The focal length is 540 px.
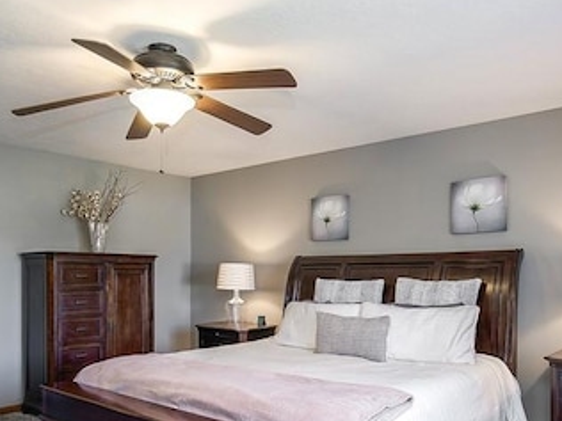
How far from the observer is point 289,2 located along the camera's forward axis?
2509 mm

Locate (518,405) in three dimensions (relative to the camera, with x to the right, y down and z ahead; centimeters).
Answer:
(160, 132, 353)

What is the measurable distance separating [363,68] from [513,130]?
5.42ft

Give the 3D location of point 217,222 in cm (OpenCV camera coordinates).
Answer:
(-75, 16, 632)

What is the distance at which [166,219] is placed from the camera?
6.33 meters

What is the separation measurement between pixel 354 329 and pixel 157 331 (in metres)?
3.09

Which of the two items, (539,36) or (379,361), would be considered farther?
(379,361)

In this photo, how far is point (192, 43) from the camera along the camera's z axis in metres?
2.88

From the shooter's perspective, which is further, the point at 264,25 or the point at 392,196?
the point at 392,196

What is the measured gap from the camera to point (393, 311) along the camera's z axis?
13.1 feet

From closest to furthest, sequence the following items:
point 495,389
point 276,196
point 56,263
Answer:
point 495,389 → point 56,263 → point 276,196

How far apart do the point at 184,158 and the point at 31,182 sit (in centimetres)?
150

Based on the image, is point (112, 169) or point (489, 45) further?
point (112, 169)

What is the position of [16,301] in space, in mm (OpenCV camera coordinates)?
(-2493, 863, 4944)

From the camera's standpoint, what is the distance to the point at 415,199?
475 centimetres

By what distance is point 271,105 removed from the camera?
4.00m

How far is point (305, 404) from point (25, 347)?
362 centimetres

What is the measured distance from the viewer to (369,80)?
3.47 m

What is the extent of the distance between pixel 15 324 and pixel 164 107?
10.8 ft

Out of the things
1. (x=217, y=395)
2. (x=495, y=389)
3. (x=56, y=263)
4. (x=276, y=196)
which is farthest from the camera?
(x=276, y=196)

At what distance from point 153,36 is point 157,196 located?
3.63 m

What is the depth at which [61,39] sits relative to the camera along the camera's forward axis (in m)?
2.85

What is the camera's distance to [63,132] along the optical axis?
4.61 m
